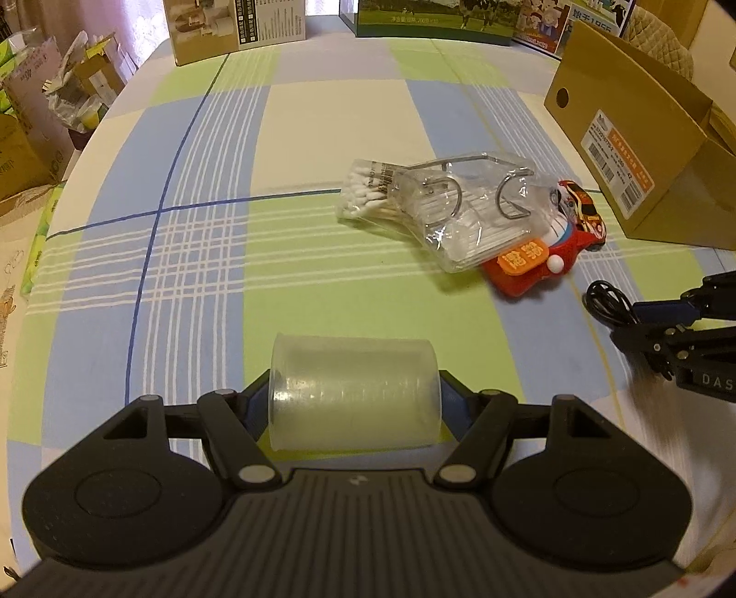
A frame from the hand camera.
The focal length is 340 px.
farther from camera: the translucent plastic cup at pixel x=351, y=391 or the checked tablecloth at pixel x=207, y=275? the checked tablecloth
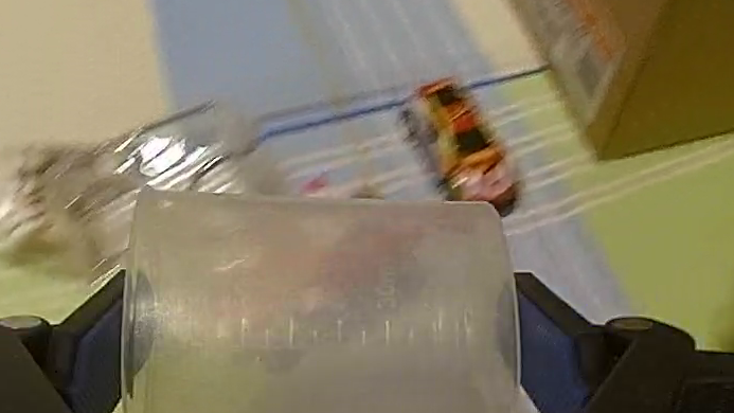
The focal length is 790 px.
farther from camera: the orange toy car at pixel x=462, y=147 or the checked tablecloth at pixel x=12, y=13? the checked tablecloth
